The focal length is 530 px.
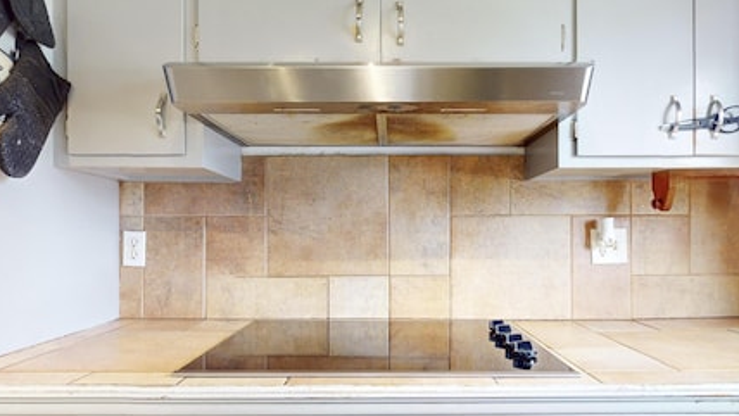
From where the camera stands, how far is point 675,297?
58.8 inches

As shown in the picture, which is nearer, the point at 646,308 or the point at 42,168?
the point at 42,168

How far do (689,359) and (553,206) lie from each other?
0.61m

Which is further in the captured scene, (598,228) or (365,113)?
(598,228)

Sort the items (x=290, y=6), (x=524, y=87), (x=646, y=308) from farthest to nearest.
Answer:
1. (x=646, y=308)
2. (x=290, y=6)
3. (x=524, y=87)

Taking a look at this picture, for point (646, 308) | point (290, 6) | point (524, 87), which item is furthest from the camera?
point (646, 308)

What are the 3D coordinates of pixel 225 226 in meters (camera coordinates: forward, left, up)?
(1.56, 0.42, -0.06)

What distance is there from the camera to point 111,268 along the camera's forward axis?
1539 millimetres

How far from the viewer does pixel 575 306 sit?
4.92 feet

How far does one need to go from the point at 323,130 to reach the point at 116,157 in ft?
1.57

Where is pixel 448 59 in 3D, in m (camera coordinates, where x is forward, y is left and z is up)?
(1.19, -0.18, 0.33)

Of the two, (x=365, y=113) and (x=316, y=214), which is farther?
(x=316, y=214)

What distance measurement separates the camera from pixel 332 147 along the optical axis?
1.56m

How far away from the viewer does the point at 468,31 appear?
1197mm

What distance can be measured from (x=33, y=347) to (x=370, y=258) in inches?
32.7

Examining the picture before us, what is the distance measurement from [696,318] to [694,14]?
84 centimetres

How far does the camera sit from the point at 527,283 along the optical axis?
4.95 ft

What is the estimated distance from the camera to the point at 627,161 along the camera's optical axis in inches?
47.2

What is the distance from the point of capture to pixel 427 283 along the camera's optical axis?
1522 millimetres

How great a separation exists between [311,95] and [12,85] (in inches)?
22.8

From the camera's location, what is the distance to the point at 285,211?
5.11 ft

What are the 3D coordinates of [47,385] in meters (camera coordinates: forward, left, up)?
(0.88, 0.53, -0.29)

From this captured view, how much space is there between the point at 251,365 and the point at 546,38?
941 millimetres
